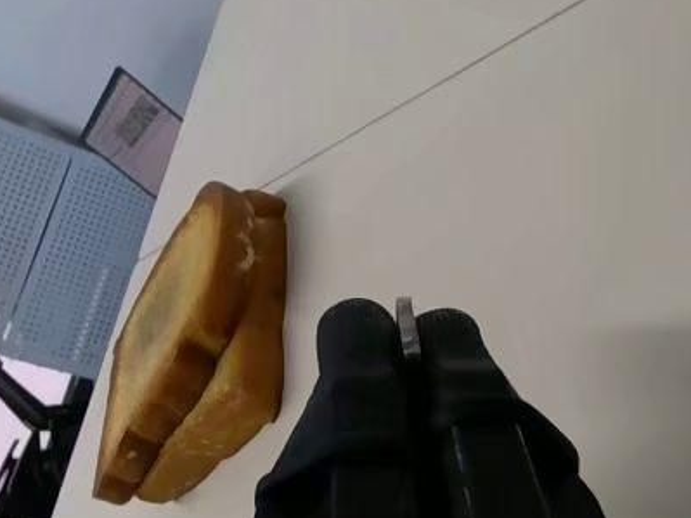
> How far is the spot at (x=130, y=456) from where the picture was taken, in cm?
29.8 centimetres
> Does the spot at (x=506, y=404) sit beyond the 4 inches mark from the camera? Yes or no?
no
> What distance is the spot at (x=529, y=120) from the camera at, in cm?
18.5 centimetres
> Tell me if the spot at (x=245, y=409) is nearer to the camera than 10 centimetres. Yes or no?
no
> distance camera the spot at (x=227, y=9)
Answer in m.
0.697 metres
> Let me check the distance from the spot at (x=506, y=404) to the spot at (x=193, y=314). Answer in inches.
8.4 inches
